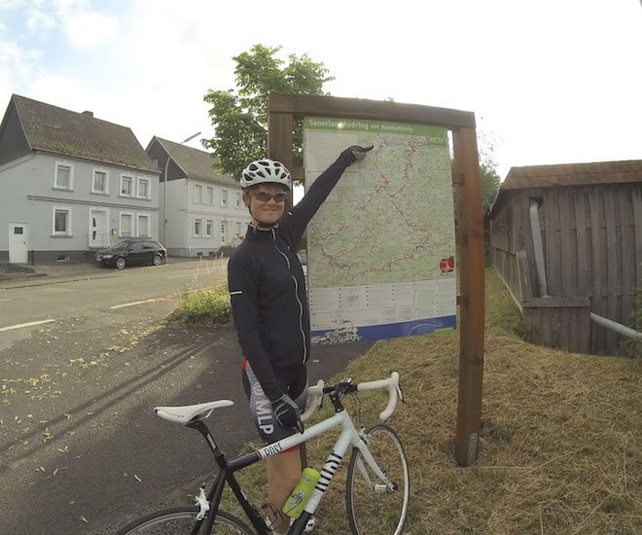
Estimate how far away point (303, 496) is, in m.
2.154
